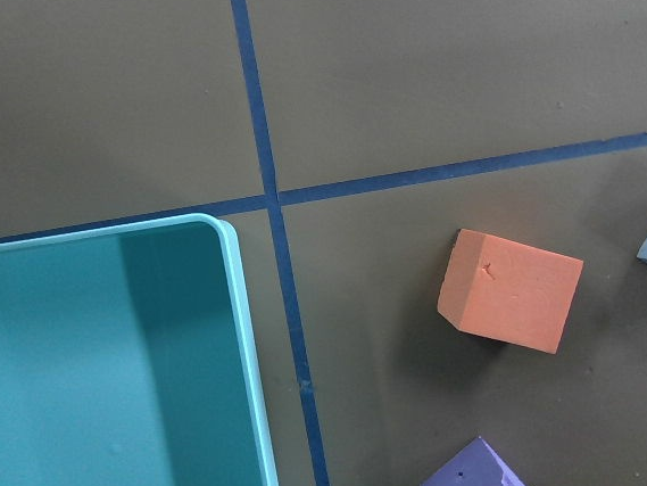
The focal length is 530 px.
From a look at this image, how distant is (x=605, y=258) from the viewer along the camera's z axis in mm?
359

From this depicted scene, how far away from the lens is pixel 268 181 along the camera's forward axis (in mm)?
344

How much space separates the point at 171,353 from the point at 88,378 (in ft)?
0.19

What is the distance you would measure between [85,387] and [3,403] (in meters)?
0.06

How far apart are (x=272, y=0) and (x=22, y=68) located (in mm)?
163

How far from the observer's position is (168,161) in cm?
34.0

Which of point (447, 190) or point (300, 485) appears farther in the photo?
point (300, 485)

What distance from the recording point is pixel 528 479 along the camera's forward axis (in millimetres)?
380

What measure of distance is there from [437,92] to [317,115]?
78 mm

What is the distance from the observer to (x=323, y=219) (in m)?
0.35

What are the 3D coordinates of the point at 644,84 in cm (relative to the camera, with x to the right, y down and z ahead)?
(20.9, -10.3, 34.5)

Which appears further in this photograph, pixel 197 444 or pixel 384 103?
pixel 197 444

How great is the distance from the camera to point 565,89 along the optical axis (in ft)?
1.13

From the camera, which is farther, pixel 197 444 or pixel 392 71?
pixel 197 444

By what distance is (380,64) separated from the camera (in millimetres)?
337

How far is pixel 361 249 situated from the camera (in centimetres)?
35.3

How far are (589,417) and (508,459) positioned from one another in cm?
6.4

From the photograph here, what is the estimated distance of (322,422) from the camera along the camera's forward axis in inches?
14.54

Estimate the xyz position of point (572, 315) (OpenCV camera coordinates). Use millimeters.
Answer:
(171, 50, 365)

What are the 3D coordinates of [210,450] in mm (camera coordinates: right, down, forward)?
(-78, 144, 367)

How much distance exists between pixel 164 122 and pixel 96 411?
20.1 centimetres
